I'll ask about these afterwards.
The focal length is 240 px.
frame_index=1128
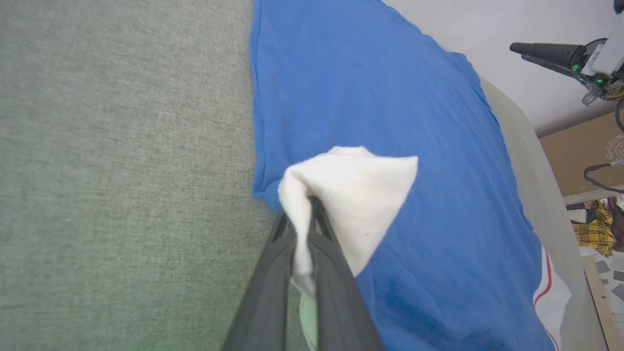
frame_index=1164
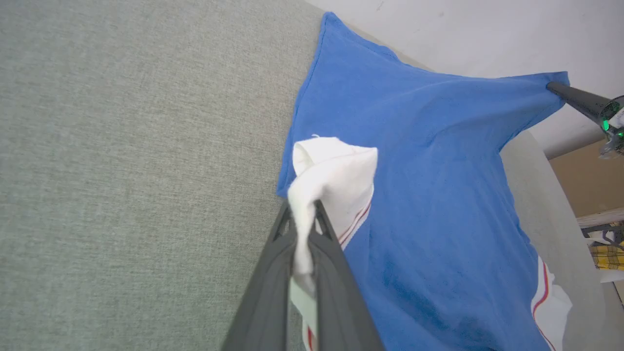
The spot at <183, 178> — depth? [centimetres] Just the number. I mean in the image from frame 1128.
11.2
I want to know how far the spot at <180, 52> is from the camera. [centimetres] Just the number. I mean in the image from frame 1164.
18.9
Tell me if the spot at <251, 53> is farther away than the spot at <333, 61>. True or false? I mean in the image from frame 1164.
false
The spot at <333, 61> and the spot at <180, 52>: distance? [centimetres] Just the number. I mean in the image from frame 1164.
15.3
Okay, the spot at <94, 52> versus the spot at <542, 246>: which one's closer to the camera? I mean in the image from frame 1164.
spot at <94, 52>
